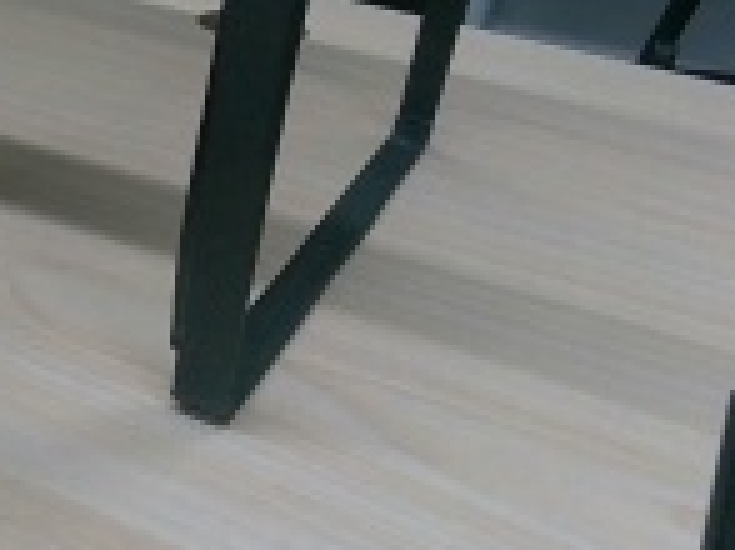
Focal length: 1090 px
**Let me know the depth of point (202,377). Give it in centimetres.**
29.2 cm

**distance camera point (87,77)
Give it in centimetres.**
53.1 cm

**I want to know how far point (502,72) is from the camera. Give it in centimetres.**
66.8 cm

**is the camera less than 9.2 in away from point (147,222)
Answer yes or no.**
no

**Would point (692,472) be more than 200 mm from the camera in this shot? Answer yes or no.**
yes

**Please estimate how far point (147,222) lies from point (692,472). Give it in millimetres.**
199 mm

